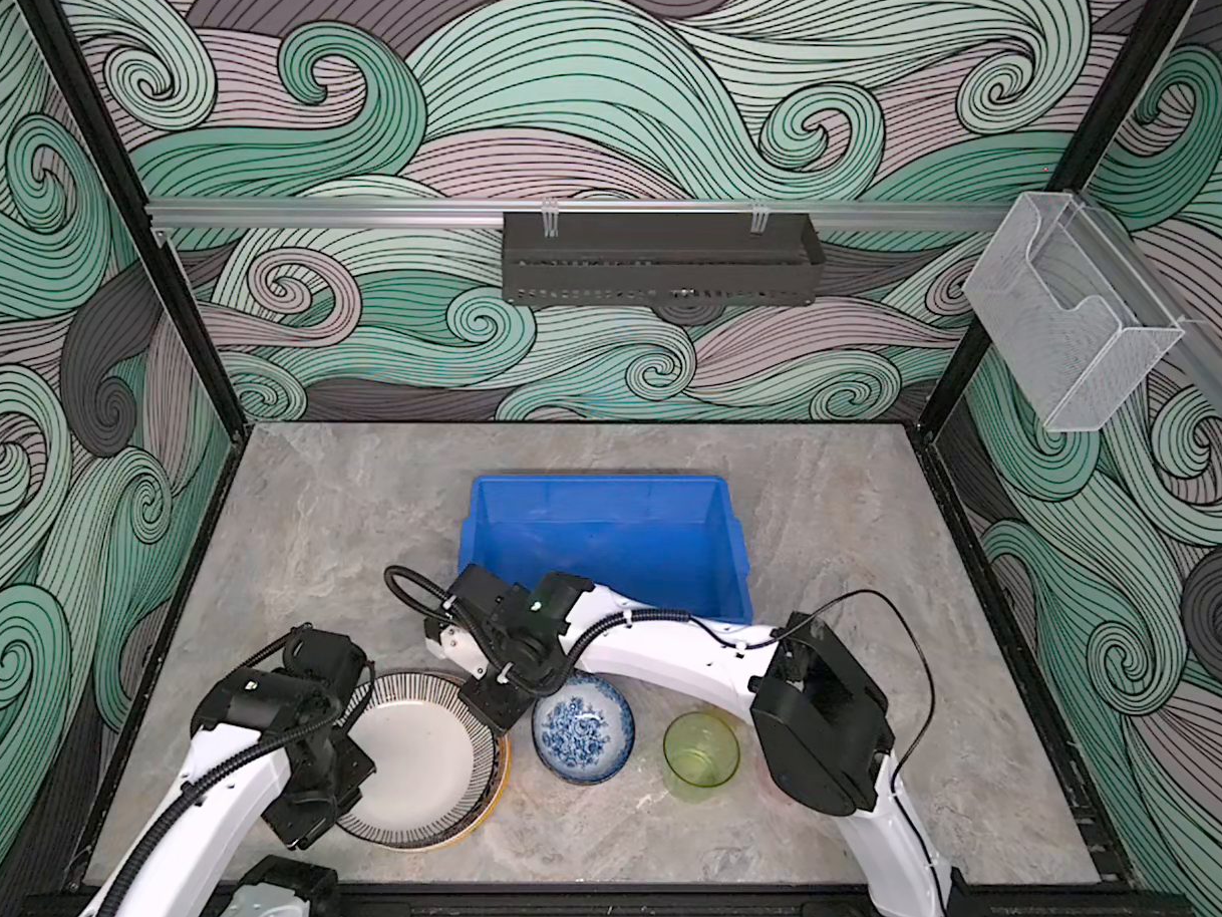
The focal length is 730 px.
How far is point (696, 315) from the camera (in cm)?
112.2
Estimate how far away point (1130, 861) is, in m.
0.845
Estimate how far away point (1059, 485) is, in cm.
97.3
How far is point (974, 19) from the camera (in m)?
0.810
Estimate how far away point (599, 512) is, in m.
1.087
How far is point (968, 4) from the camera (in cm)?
79.1
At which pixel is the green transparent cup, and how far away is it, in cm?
(701, 750), 87.2 cm
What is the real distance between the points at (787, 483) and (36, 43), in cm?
111.0
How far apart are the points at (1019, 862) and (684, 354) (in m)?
0.792
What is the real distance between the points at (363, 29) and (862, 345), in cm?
84.0
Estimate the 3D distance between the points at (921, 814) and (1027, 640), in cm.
35.1
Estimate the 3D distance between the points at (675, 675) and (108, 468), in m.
0.772
